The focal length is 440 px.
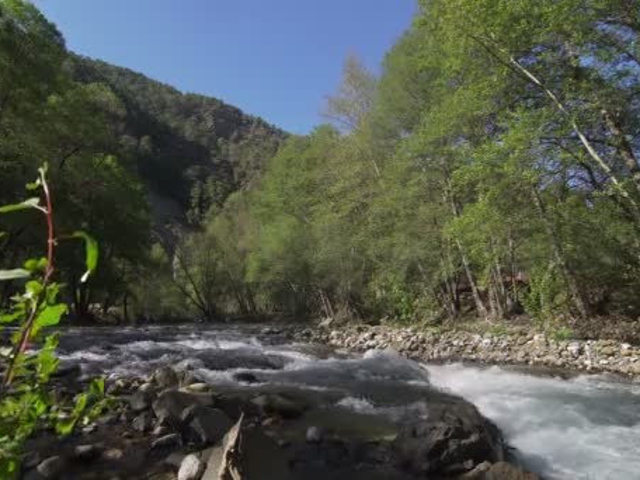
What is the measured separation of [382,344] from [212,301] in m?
25.0

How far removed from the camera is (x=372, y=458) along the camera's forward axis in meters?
5.04

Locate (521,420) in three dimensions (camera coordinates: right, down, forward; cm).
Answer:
(290, 262, 659)

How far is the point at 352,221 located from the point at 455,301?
5.87 metres

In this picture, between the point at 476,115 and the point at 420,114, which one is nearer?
the point at 476,115

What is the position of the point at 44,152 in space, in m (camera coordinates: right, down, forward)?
(-10.48, -3.34, 15.72)

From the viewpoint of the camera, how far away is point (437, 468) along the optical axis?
4740 mm

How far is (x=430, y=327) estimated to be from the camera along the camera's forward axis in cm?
1623

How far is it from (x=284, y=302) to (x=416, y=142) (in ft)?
83.1

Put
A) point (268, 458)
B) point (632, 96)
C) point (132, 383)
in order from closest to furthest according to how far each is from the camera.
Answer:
point (268, 458) → point (132, 383) → point (632, 96)

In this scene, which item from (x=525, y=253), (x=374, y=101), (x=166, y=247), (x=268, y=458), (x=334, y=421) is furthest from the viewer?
(x=166, y=247)

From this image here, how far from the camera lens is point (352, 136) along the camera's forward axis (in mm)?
20768

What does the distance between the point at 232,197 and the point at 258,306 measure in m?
12.0

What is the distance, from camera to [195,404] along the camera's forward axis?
5691 mm

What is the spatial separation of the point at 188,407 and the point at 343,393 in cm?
320

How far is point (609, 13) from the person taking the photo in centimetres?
877

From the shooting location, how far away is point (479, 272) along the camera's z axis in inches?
725

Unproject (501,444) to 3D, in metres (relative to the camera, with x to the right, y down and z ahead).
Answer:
(2.19, 2.48, 5.50)

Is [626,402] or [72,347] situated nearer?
[626,402]

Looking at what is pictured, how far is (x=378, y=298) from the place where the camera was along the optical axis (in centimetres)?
2204

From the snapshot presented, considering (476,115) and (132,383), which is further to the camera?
(476,115)

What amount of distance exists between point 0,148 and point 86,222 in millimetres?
10551

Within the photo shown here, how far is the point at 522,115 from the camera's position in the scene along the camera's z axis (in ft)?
29.1
